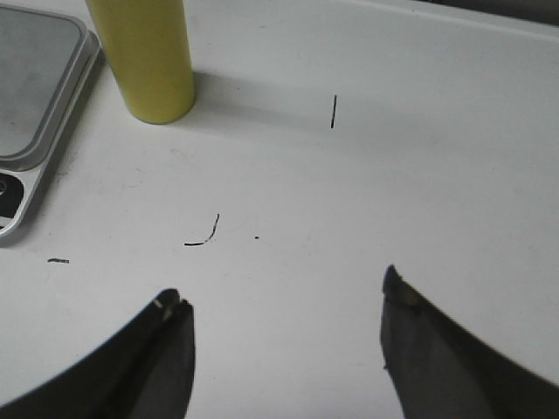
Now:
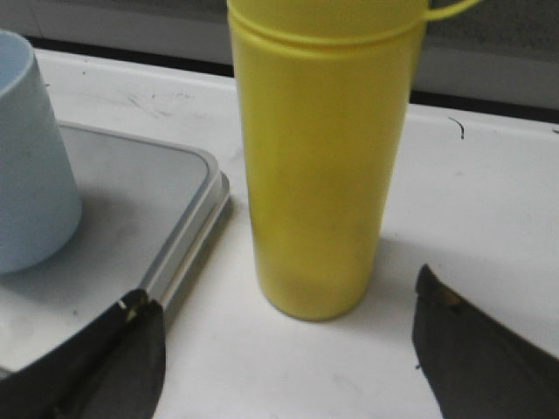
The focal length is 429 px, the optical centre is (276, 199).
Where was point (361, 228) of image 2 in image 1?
[171, 67]
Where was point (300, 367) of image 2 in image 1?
[155, 148]
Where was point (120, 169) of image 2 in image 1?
[16, 34]
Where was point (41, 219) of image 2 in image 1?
out of view
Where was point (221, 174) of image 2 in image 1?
[89, 32]
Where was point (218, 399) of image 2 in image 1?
[110, 168]
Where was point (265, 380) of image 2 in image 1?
[136, 156]
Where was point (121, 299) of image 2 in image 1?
on the gripper
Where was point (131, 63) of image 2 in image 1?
out of view
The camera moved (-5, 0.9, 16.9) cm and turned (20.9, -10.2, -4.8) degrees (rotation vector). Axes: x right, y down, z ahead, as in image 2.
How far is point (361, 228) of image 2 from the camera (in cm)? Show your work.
In image 1: (171, 67)
Lens distortion: small
With the camera's turn undone = (171, 67) rotated by (-20.9, 10.2, 4.8) degrees = (257, 224)
Shift in x = 257 − 361 = -104 px
Pixels from centre = 257 − 276 = -19 px
Depth = (focal length × move right − pixels from centre × move ahead) / shift = (429 × (-5) − (-19) × 16.9) / (-104) = (-2145 − (-321.1)) / (-104) = -1823.9 / (-104) = 17.5 cm
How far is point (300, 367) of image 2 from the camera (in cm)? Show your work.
In image 1: (155, 148)
Lens distortion: small
With the camera's turn undone = (155, 148) rotated by (-20.9, 10.2, 4.8) degrees = (231, 299)
Shift in x = 231 − 300 = -69 px
Pixels from centre = 231 − 276 = -45 px
Depth = (focal length × move right − pixels from centre × move ahead) / shift = (429 × (-5) − (-45) × 16.9) / (-69) = (-2145 − (-760.5)) / (-69) = -1384.5 / (-69) = 20.1 cm
